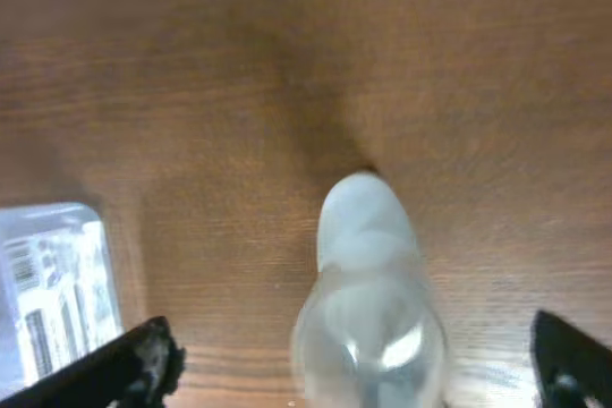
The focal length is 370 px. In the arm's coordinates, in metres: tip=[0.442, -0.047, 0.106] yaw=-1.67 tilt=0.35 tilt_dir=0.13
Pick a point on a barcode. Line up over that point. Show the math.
Barcode: pixel (47, 295)
Going straight down, the gripper lands at: (355, 246)
Gap right in the image ≈ -0.137 m
Gap up in the image ≈ -0.015 m
Image right, in the arm's axes = (cos(yaw), sin(yaw)) = (cos(-1.67), sin(-1.67)) = (-0.099, -0.995)
Image up, in the arm's axes = (-sin(yaw), cos(yaw)) = (0.995, -0.099)
Move = gap right × image right + gap up × image up = -0.137 × (-0.099, -0.995) + (-0.015) × (0.995, -0.099) = (-0.001, 0.138) m
New position = tip + move = (0.442, -0.047) + (-0.001, 0.138) = (0.441, 0.091) m
Distance to move = √((-0.001)² + 0.138²) = 0.138 m
Lined up before moving (within 0.02 m)? 0.138 ≥ 0.02, so no
